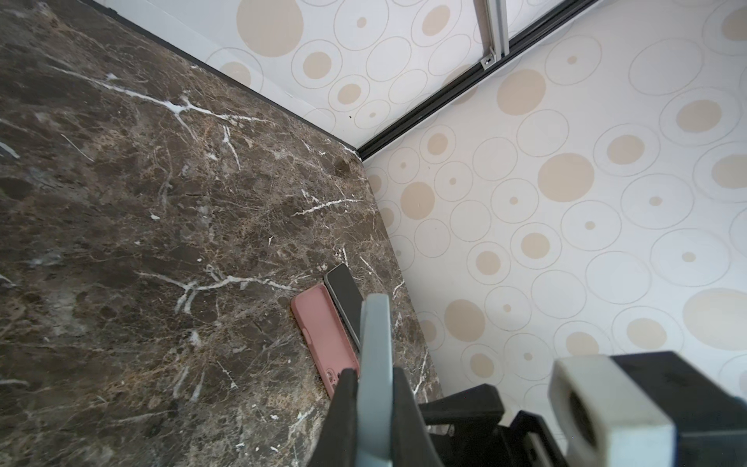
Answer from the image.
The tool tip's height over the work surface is 224 millimeters.
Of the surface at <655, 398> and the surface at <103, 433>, the surface at <655, 398> is higher.
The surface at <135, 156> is 0 millimeters above the work surface.
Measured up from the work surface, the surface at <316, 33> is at 136 millimeters.
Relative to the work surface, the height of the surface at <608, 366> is 297 millimeters.
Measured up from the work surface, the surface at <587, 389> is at 287 millimeters.
